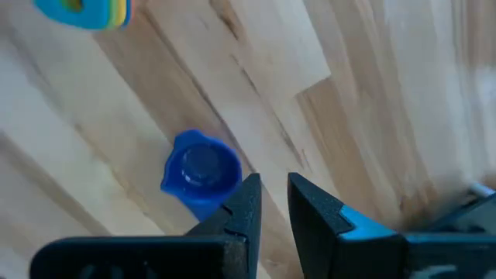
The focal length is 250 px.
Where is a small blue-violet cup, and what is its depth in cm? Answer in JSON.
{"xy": [201, 170], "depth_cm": 19.0}
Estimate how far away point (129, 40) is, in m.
0.162
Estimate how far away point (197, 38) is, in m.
0.168
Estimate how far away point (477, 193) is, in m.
0.258
